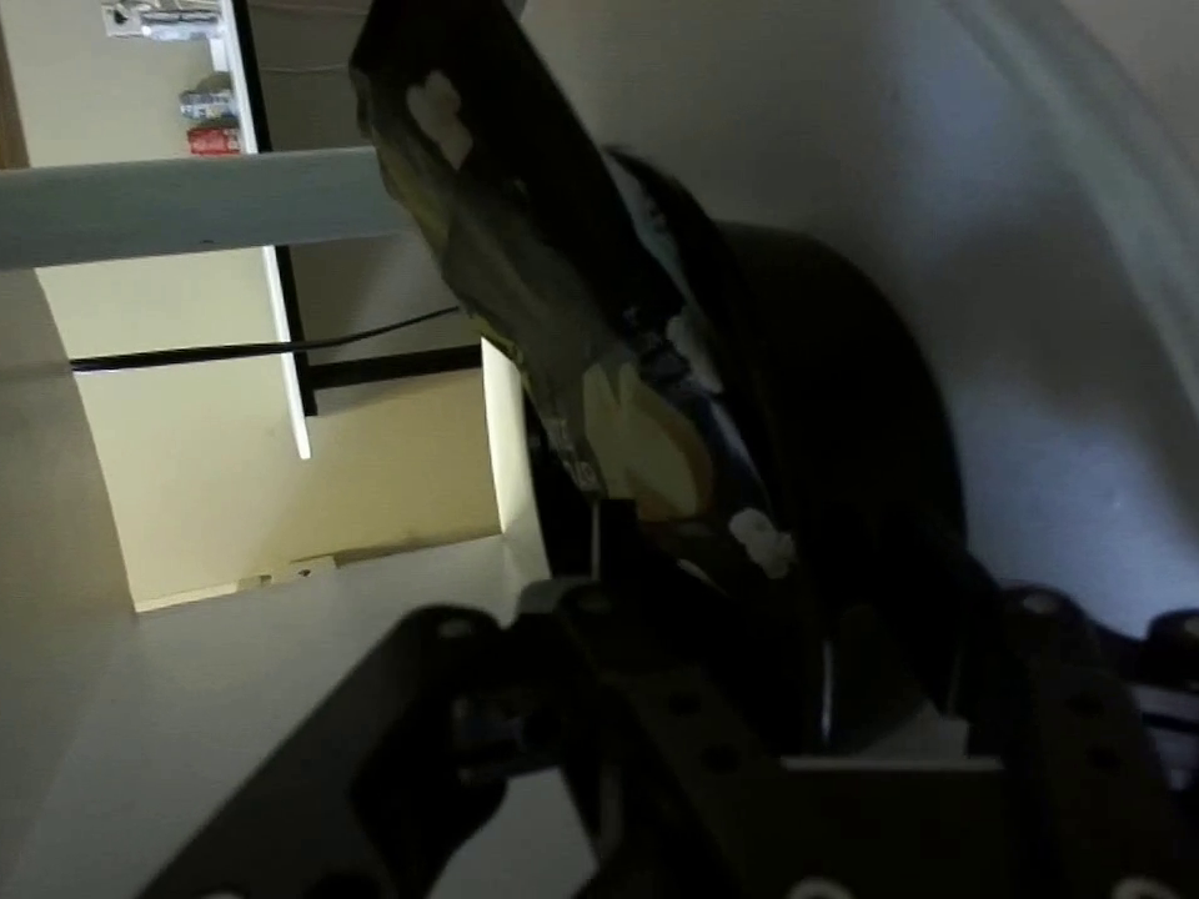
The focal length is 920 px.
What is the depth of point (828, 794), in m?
0.09
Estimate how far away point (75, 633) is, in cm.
43.8
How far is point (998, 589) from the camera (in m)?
0.13
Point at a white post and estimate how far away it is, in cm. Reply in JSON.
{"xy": [73, 214], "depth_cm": 30.1}
